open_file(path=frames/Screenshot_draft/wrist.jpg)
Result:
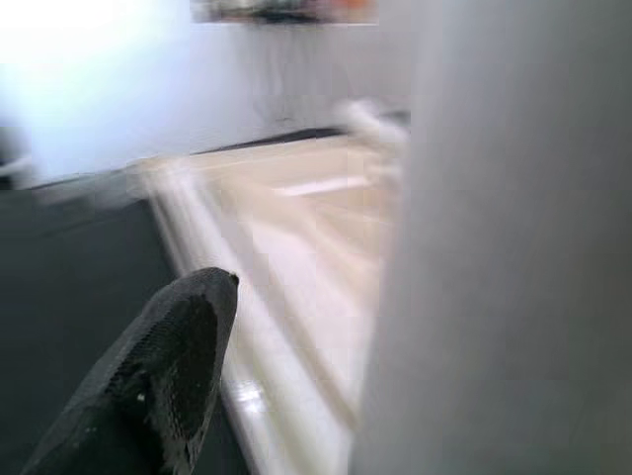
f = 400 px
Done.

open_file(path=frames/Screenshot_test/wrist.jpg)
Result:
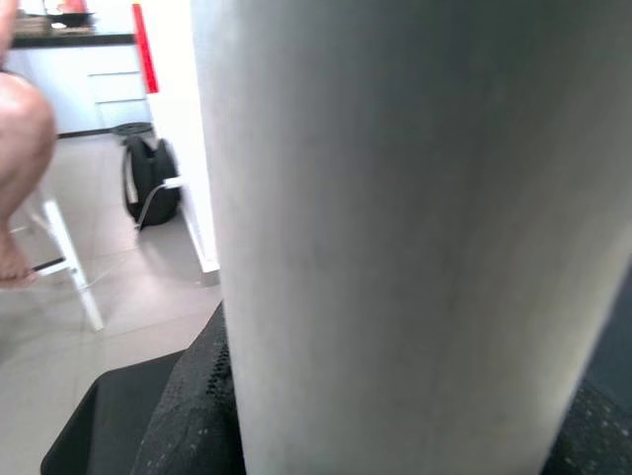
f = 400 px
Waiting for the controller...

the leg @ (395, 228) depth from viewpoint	4.7 centimetres
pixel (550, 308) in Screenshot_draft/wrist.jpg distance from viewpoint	9.2 centimetres
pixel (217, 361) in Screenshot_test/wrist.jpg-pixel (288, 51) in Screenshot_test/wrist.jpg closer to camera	Pixel (288, 51) in Screenshot_test/wrist.jpg
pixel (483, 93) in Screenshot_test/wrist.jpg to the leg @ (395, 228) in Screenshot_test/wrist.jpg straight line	1.7 centimetres
